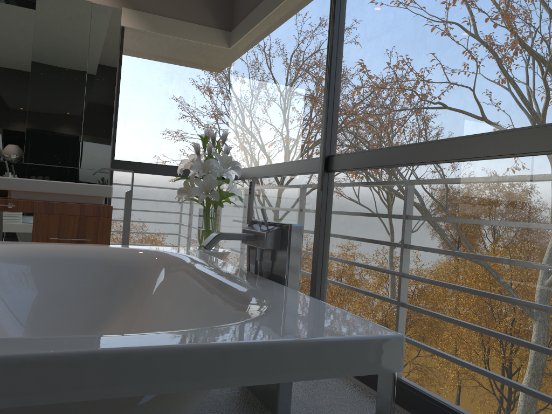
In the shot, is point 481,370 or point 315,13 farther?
point 315,13

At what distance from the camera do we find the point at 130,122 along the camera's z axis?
21.0ft

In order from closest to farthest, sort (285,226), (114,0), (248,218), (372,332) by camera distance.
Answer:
(372,332) → (285,226) → (248,218) → (114,0)

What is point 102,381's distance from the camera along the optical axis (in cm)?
81

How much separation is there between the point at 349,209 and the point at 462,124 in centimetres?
107

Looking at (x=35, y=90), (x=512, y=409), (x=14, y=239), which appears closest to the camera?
(x=14, y=239)

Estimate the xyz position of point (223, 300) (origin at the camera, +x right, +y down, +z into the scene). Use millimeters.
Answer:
(-181, 339, 1649)

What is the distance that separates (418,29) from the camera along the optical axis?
11.4ft

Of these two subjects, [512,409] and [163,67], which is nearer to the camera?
[163,67]

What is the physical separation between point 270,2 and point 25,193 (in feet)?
7.21

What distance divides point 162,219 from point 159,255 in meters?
4.01

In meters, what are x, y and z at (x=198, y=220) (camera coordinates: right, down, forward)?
(-0.49, 0.11, 3.04)

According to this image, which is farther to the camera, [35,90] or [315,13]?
[315,13]

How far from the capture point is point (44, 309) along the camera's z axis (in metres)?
2.29

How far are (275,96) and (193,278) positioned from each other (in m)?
3.65

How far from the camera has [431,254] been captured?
306 centimetres

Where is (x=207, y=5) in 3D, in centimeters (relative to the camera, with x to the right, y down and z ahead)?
(-61, -174, 422)

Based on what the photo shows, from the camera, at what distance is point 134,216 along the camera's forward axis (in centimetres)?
615

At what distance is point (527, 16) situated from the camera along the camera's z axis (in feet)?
46.6

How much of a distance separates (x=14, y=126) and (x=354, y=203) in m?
2.76

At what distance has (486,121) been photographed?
35.2 feet

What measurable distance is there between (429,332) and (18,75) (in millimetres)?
50389

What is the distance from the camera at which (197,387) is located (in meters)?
0.88
